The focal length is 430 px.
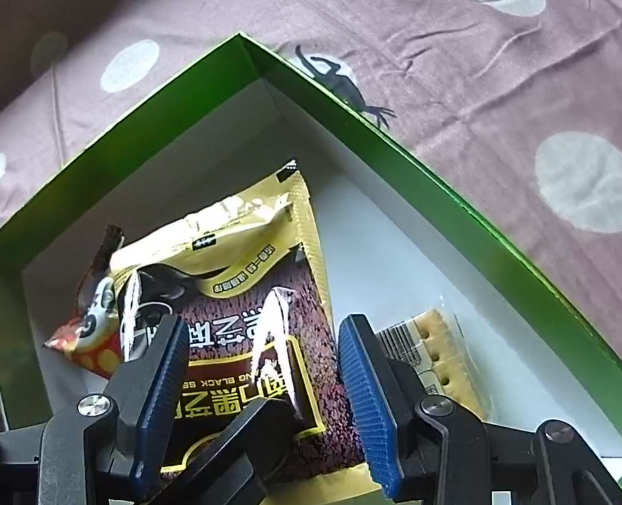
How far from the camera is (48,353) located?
20.5 cm

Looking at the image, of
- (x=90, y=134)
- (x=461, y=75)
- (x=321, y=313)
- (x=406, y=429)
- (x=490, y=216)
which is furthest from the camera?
(x=90, y=134)

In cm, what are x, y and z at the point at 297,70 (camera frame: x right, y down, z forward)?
(-0.5, -8.0, 17.8)

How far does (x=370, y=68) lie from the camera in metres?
0.27

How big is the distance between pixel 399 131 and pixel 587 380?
0.17m

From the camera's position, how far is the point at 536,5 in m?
0.27

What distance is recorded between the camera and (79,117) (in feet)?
1.10

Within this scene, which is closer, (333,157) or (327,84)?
(333,157)

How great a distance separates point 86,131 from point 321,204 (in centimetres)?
23.4

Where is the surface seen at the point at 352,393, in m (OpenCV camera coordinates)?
(0.011, 0.037, 0.106)

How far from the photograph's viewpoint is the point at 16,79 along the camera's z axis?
1.389ft

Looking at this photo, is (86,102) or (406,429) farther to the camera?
(86,102)

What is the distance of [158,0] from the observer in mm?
384

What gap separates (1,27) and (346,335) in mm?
572

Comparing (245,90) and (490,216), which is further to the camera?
(245,90)

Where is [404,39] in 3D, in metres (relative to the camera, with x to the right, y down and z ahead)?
(0.070, -0.150, 0.272)

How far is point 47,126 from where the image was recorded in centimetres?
35.0

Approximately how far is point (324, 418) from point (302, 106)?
0.497ft

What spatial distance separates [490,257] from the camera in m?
0.14

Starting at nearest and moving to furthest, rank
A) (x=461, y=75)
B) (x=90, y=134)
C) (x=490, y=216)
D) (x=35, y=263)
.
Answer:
1. (x=490, y=216)
2. (x=35, y=263)
3. (x=461, y=75)
4. (x=90, y=134)

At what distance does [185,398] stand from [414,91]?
0.22 metres

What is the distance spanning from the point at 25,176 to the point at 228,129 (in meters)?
0.23

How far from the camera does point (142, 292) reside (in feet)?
0.49
